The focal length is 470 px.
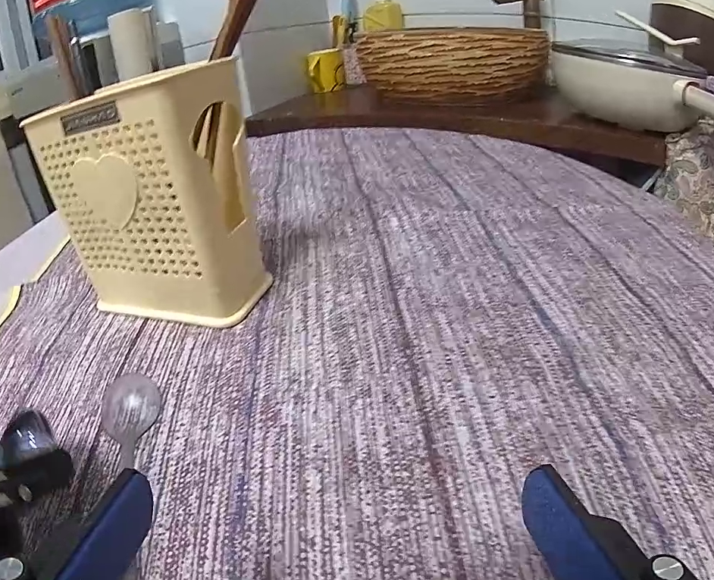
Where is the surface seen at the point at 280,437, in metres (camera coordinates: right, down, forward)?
(-0.035, 0.066, 0.201)

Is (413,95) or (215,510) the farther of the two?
(413,95)

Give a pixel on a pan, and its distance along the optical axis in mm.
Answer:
[623, 77], 550 mm

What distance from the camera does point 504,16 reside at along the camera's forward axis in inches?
37.40

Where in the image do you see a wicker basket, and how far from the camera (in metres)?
[452,62], 0.694 metres

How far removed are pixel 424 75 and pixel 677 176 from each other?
44.4cm

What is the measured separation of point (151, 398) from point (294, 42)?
1027mm

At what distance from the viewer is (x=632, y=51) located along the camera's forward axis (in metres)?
0.568

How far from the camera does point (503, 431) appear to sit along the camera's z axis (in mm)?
191

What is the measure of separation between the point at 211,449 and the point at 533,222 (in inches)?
11.61

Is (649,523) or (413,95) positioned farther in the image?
(413,95)

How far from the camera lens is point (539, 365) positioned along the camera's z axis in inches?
8.77

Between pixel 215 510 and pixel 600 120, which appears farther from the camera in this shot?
pixel 600 120

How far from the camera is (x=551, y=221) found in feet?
1.181

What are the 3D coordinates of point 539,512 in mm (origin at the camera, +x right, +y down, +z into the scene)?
(45, 52, 97)

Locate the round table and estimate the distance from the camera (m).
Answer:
(449, 305), 0.276 m

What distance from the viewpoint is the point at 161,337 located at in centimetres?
27.5

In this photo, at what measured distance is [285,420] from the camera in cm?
21.0

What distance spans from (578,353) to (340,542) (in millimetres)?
156

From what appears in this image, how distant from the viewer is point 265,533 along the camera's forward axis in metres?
0.159
